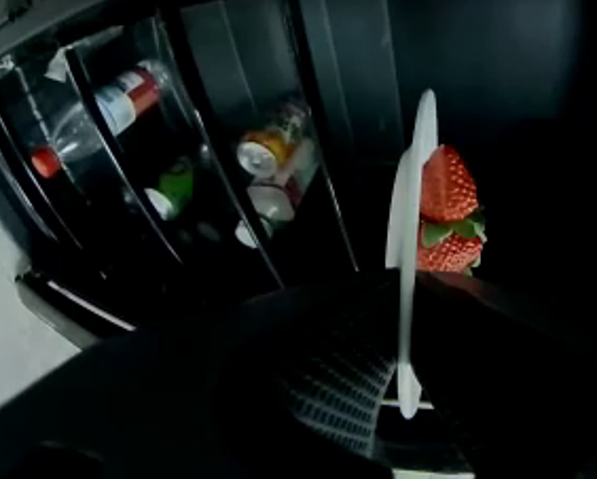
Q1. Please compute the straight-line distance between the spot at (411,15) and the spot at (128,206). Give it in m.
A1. Estimated: 0.528 m.

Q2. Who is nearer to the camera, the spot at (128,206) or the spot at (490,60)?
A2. It's the spot at (490,60).

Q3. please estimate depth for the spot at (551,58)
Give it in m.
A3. 0.251 m or so.

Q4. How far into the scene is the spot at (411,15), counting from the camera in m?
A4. 0.287 m or so.

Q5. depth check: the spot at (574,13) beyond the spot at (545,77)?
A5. no

